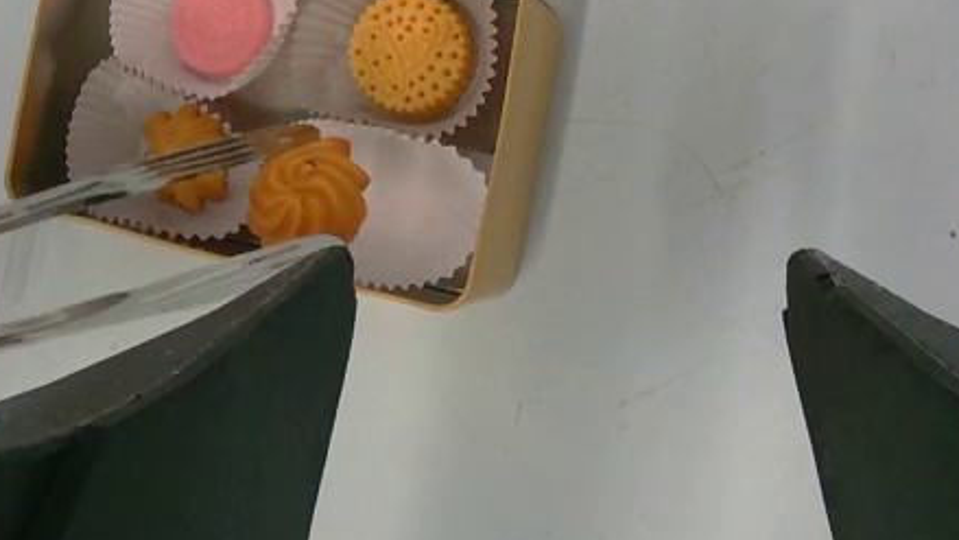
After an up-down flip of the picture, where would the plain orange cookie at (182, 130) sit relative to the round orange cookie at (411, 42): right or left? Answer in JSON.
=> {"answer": "left"}
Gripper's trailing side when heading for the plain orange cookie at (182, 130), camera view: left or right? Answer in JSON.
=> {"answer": "right"}
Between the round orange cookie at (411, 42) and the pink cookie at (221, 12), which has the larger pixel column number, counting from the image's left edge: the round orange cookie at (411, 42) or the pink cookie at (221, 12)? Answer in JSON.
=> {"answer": "the round orange cookie"}
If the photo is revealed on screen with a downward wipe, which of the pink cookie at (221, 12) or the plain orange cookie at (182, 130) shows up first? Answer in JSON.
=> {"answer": "the pink cookie"}
